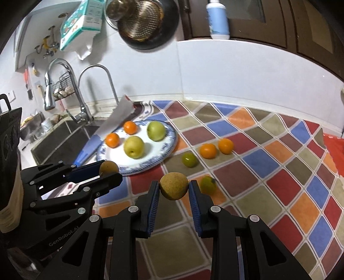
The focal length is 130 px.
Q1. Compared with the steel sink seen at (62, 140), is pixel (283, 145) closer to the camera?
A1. yes

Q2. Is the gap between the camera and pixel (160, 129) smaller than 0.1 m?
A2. no

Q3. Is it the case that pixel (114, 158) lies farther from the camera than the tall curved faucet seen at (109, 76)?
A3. no

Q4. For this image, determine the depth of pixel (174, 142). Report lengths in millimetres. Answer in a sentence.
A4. Relative to the camera, pixel (174, 142) sits at a depth of 304 mm.

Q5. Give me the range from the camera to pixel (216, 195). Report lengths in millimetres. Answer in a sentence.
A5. Looking through the camera, pixel (216, 195) is about 204 mm away.

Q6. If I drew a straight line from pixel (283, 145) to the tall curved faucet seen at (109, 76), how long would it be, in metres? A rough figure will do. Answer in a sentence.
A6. Pixel (283, 145) and the tall curved faucet seen at (109, 76) are 0.58 m apart.

